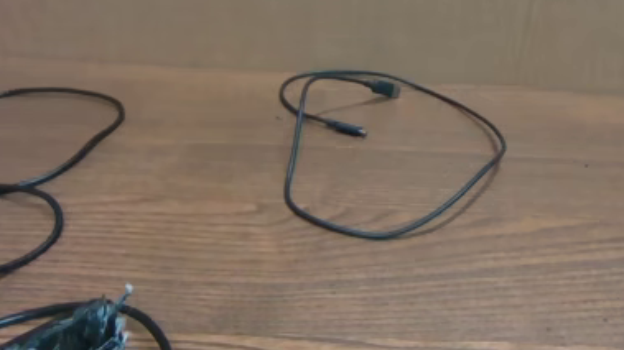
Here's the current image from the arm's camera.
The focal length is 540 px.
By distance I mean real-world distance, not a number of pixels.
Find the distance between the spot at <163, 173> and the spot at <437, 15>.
33.5cm

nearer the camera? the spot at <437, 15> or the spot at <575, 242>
the spot at <575, 242>

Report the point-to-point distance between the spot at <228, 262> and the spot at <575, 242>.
24.5cm

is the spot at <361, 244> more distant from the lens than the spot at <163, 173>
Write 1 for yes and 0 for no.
0

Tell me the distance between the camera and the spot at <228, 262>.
36.4cm

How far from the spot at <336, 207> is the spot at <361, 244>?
4.5cm

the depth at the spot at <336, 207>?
40.9cm

